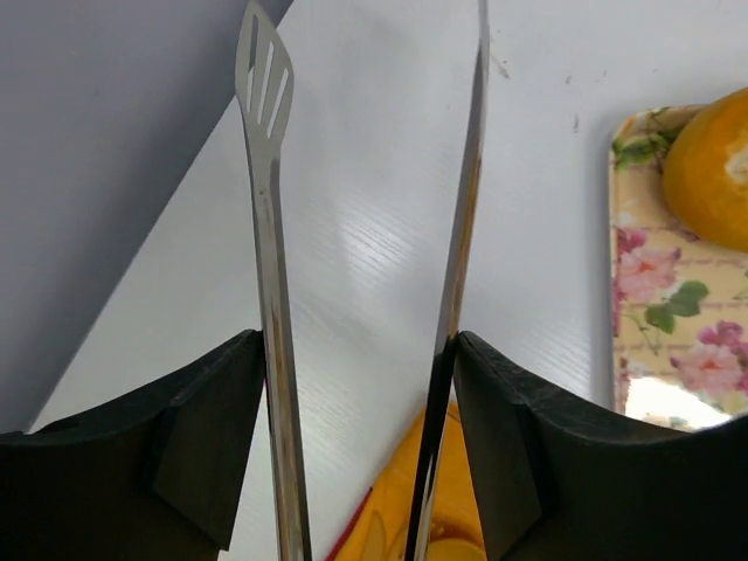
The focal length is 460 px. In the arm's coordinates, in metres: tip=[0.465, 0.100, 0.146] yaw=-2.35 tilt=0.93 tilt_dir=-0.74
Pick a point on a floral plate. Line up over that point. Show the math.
Floral plate: at (679, 285)
Going straight down, the gripper lands at: (380, 323)
Gap right in the picture ≈ 0.168 m
Gap up in the picture ≈ 0.021 m
Picture right, in the arm's axes = (cos(yaw), sin(yaw)) = (cos(-2.35), sin(-2.35)) = (-0.703, -0.711)
Picture up, in the arm's axes = (-sin(yaw), cos(yaw)) = (0.711, -0.703)
Move = gap right × picture right + gap up × picture up = 0.168 × (-0.703, -0.711) + 0.021 × (0.711, -0.703) = (-0.103, -0.134) m
Target = tip + move = (0.465, 0.100) + (-0.103, -0.134) = (0.362, -0.034) m
Distance to move = √((-0.103)² + (-0.134)²) = 0.169 m
Lined up to begin with (within 0.02 m)? 0.169 ≥ 0.02, so no
